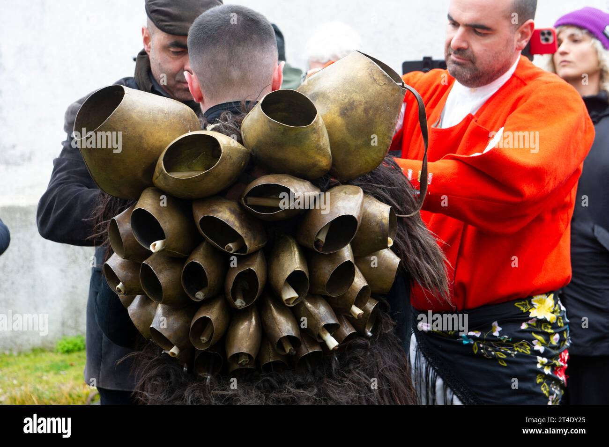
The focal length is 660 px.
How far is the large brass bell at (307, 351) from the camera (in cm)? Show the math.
Opposite edges: (302, 332), (302, 366)
Actual size ≈ 7.5 cm
Apparent size = 366 - 332 = 34 px
Distance from the camera = focal length × actual size / apparent size = 660 × 7.5 / 34 = 145.6 cm
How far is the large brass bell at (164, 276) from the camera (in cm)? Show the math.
Opposite edges: (164, 254), (164, 304)
Actual size ≈ 10.3 cm
Apparent size = 304 - 254 = 50 px
Distance from the camera = focal length × actual size / apparent size = 660 × 10.3 / 50 = 136.0 cm
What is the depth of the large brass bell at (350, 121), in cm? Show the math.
Opposite edges: (338, 59), (380, 164)
Actual size ≈ 24.0 cm
Apparent size = √((380 - 338)² + (164 - 59)²) = 113 px
Distance from the camera = focal length × actual size / apparent size = 660 × 24.0 / 113 = 140.2 cm
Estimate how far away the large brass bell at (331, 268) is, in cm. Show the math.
Opposite edges: (338, 250), (337, 296)
Actual size ≈ 9.6 cm
Apparent size = √((338 - 337)² + (296 - 250)²) = 46 px
Distance from the camera = focal length × actual size / apparent size = 660 × 9.6 / 46 = 137.7 cm
